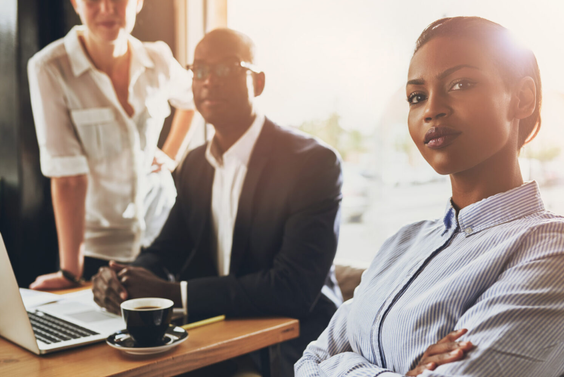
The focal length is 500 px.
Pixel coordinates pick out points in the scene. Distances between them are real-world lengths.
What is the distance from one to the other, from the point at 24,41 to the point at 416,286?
1.99 meters

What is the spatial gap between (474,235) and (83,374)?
80 centimetres

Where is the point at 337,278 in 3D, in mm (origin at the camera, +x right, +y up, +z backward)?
(214, -351, -1919)

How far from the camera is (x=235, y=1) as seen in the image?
2.54m

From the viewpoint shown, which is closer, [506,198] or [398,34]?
[506,198]

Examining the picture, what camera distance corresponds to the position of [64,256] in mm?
2146

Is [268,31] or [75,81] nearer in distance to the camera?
[75,81]

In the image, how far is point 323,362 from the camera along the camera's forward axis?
1038 mm

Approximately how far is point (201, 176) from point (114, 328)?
0.87 meters

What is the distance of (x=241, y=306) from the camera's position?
55.2 inches

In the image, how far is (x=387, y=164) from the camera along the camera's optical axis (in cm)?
226

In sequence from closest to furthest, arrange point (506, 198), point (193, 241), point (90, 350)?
point (506, 198) → point (90, 350) → point (193, 241)

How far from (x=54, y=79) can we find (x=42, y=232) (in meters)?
0.66

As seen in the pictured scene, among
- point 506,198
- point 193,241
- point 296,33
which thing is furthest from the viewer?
point 296,33

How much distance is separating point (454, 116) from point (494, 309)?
1.14 feet

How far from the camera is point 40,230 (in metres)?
2.19

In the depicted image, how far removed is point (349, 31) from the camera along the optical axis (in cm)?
226

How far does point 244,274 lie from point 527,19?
132 cm

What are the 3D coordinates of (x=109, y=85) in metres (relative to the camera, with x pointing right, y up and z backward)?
(-0.74, 0.44, -2.15)

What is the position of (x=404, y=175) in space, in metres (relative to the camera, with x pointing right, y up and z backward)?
(0.55, 0.06, -2.23)

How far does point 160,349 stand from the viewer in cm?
106

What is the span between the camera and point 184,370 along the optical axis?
1092 mm

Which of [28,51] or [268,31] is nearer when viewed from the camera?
[28,51]
